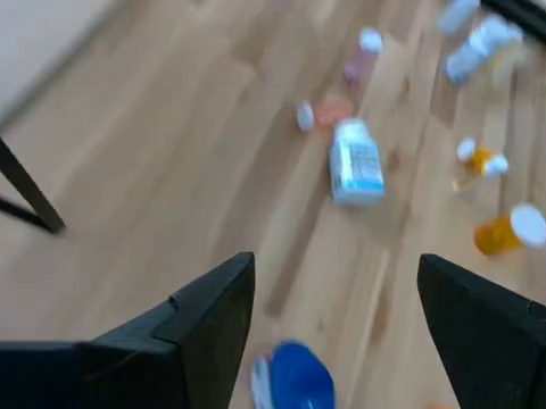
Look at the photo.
[INFO] the surface at (x=282, y=28) distance from viewpoint (cm): 46.3
[INFO] lens-to-surface at (x=349, y=285) distance (cm): 36.3
[INFO] more distant: the surface at (x=109, y=311) or the surface at (x=190, y=193): surface at (x=190, y=193)
[INFO] the surface at (x=296, y=366) vs the surface at (x=532, y=189) farther: surface at (x=532, y=189)
[INFO] the surface at (x=214, y=165) distance from viewpoint (cm): 37.3
[INFO] the surface at (x=109, y=311) to the surface at (x=532, y=189) dist (cm): 53.5
